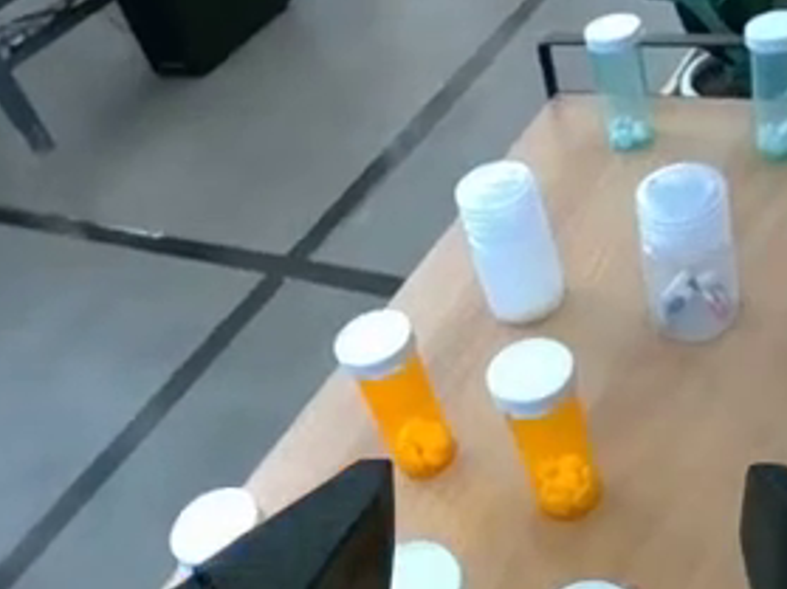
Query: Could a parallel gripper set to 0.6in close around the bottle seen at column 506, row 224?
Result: no
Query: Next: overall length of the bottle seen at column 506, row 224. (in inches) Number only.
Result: 2.6
